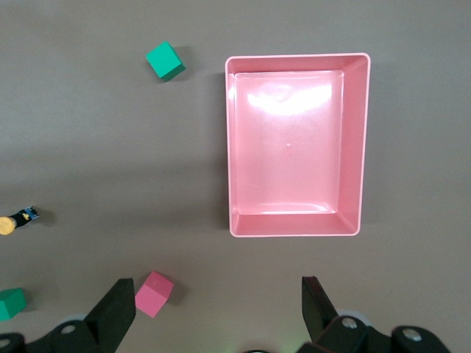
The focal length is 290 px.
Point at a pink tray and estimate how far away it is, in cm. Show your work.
Pixel: (296, 107)
Opposite edges: (297, 55), (301, 235)
Apparent size = sqrt((301 - 297)**2 + (235 - 55)**2) = 180 px
Real size ~ 32.3 cm
Distance from the camera = focal length * real size / apparent size = 290 * 32.3 / 180 = 52.0 cm
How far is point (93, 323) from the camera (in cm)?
11.2
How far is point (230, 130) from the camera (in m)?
0.527
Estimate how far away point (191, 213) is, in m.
0.632
